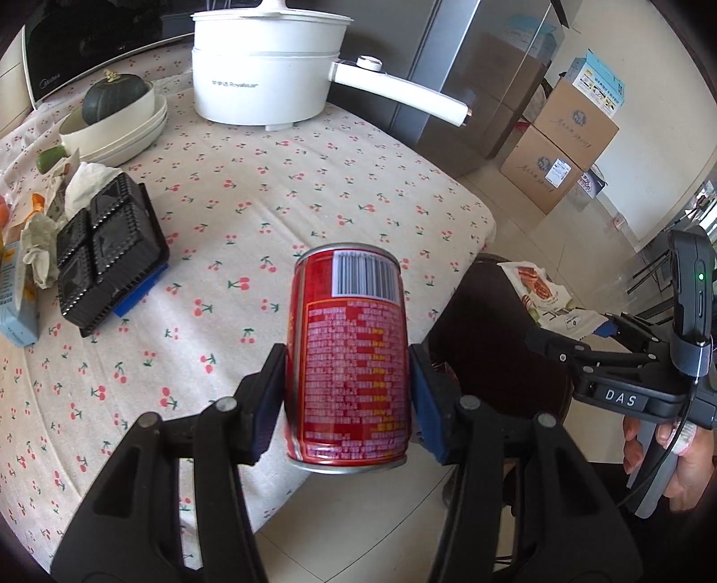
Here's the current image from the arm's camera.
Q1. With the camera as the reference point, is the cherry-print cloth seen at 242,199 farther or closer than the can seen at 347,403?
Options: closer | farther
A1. farther

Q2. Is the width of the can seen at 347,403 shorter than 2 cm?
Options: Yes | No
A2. No

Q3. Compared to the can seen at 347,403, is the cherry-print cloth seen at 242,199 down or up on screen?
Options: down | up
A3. up

